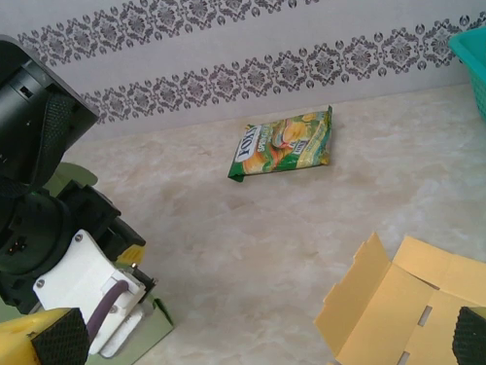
Can you see if the box at (387, 319) is left of the fingertips? True or false?

false

Looking down the gripper's axis, how far ahead of the tips is the box at (387, 319)?

Approximately 161 mm.

